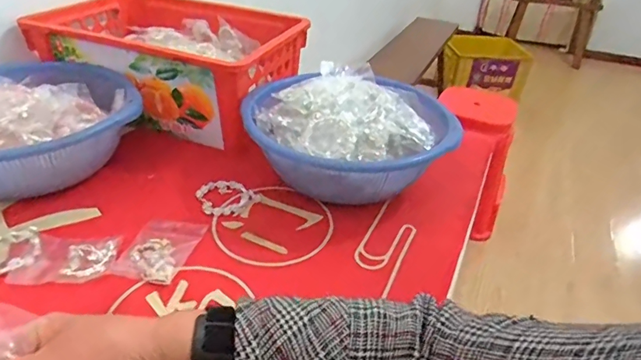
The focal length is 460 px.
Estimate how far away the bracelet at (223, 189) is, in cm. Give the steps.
Edges: (196, 198), (259, 197)
Physical span ≈ 7.9 cm
Span in pixels = sqrt((259 - 196)^2 + (198 - 197)^2) = 63 px
Distance = focal length * physical span / span in pixels = 460 * 7.9 / 63 = 57.7 cm
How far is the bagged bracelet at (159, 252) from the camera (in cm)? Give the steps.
Edges: (110, 273), (207, 226)
Physical span ≈ 11.7 cm
Span in pixels = sqrt((207 - 110)^2 + (273 - 226)^2) = 108 px
Distance = focal length * physical span / span in pixels = 460 * 11.7 / 108 = 49.8 cm
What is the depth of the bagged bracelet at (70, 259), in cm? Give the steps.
Edges: (8, 258), (115, 258)
Physical span ≈ 11.0 cm
Span in pixels = 115 - 8 = 107 px
Distance = focal length * physical span / span in pixels = 460 * 11.0 / 107 = 47.3 cm
